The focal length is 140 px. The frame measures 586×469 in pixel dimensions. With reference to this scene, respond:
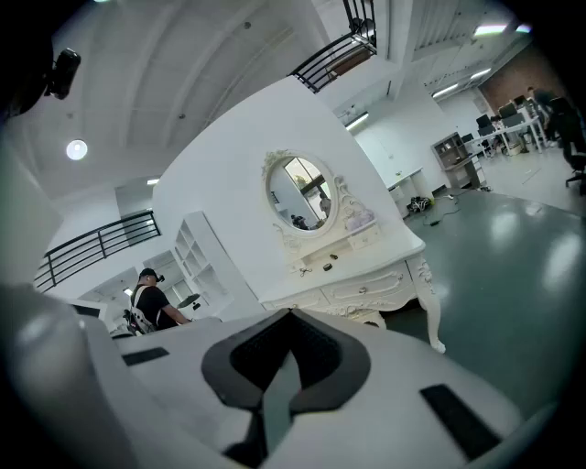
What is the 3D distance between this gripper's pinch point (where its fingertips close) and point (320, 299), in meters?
0.635

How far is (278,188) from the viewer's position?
3.305 ft

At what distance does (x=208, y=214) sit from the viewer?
1.460 meters

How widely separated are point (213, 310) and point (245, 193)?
151.8 cm

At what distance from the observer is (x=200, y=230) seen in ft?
4.629

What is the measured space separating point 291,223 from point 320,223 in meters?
0.227

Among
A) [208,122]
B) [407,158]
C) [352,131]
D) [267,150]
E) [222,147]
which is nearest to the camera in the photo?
[267,150]

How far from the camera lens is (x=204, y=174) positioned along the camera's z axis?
4.218 ft

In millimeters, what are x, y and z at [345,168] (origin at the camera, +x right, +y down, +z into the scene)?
(318, -442, 755)

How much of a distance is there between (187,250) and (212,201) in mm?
852

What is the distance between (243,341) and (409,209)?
338.2 cm

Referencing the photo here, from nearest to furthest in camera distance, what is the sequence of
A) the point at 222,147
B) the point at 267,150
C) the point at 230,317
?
1. the point at 267,150
2. the point at 222,147
3. the point at 230,317

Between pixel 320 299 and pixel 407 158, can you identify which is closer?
pixel 320 299

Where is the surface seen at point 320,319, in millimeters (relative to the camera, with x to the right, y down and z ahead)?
(18, 53, 84)

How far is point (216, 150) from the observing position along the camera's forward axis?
1.116m

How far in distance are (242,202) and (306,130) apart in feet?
2.566

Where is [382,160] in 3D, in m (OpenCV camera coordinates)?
(1.991, -1.791, 2.532)

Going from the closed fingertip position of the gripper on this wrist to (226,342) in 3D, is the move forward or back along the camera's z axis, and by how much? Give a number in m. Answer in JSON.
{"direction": "back", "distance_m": 0.049}

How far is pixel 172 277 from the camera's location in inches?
101.51

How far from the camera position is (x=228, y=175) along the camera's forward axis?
45.06 inches

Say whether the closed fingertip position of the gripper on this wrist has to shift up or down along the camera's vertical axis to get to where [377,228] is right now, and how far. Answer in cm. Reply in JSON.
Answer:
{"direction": "up", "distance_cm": 11.3}

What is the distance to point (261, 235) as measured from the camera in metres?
1.202

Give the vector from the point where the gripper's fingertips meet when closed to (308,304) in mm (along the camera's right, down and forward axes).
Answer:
(88, 296, 607)

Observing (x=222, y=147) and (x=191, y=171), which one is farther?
(x=191, y=171)

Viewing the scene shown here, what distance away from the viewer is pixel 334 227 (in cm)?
89.7

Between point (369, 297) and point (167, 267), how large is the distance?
152.37 inches

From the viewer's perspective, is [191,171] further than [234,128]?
Yes
